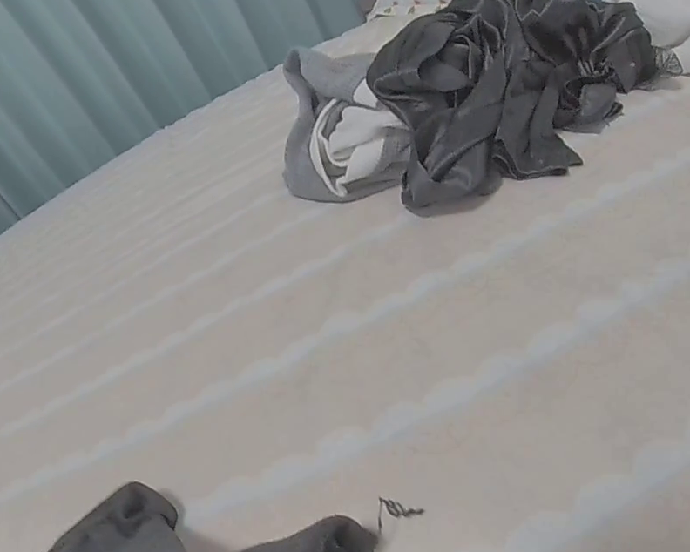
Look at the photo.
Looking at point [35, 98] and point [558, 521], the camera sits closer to point [558, 521].
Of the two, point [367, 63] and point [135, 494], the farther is point [367, 63].
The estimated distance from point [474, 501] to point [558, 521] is 3.3cm.
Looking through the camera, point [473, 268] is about 28.1cm away.
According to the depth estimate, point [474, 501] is 16.8cm from the camera.
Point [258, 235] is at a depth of 40.5cm.
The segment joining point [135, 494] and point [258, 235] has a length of 25.9cm.
